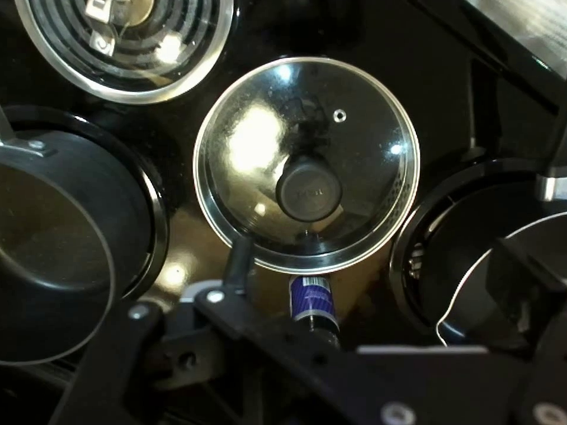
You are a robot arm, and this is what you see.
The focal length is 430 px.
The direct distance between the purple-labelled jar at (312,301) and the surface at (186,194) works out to 16.4 cm.
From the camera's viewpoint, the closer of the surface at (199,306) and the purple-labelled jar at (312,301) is the surface at (199,306).
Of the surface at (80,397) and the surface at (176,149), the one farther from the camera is the surface at (176,149).
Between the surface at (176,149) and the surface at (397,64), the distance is 22.0 cm.
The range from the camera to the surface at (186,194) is 43.8 cm.
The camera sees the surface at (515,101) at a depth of 39.8 cm.
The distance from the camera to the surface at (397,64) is 38.8 cm.
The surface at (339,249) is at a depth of 44.4 cm.
